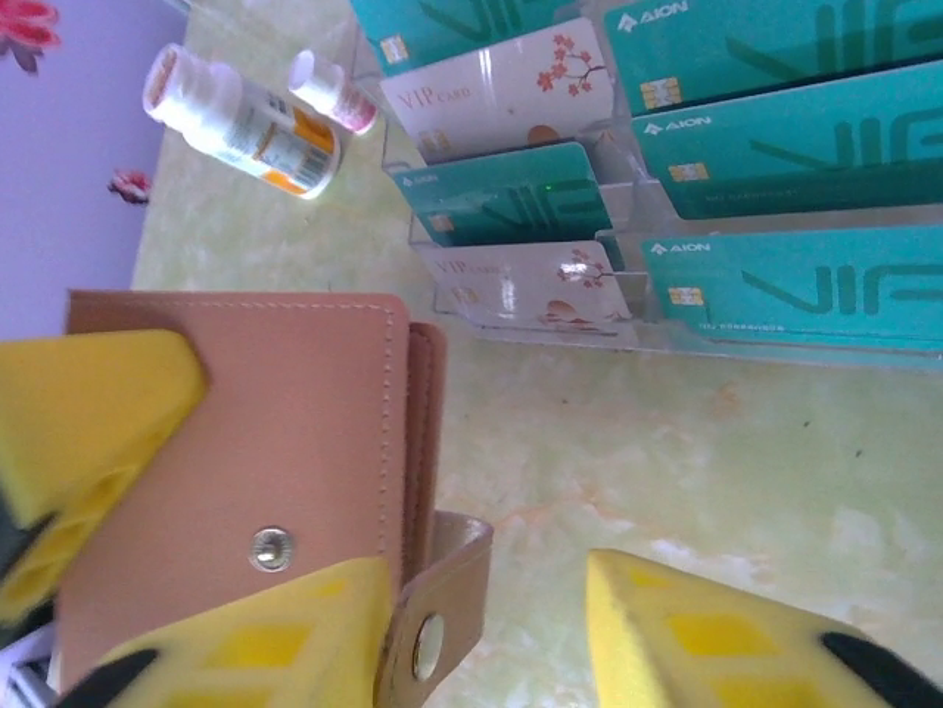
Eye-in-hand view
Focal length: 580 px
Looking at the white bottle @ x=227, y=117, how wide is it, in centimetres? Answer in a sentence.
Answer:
The span of the white bottle @ x=227, y=117 from edge to edge is 4.8 centimetres.
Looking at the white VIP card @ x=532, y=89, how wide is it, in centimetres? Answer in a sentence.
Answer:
The span of the white VIP card @ x=532, y=89 from edge to edge is 3.4 centimetres.
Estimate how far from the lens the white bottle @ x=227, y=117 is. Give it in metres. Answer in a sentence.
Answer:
From where the picture was taken, the white bottle @ x=227, y=117 is about 0.316 metres away.
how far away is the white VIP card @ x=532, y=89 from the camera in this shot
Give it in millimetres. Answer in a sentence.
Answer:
The range from the camera to the white VIP card @ x=532, y=89 is 182 millimetres.
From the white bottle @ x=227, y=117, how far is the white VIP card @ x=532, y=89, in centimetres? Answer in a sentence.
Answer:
A string stretched from the white bottle @ x=227, y=117 to the white VIP card @ x=532, y=89 would measure 21.1 centimetres.
